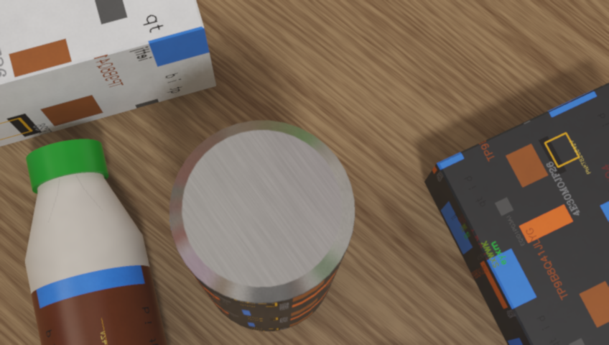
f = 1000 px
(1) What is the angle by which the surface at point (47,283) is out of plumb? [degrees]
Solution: 56°
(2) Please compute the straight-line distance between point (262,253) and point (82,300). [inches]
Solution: 4.4 inches
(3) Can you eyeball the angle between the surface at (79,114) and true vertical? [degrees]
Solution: 0°
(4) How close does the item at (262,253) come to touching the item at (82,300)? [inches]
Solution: 0.7 inches
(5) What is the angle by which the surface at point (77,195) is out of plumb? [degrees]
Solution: 65°
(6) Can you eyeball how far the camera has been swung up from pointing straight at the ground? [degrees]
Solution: 13°
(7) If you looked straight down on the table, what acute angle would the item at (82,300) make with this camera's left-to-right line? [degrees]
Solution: 76°
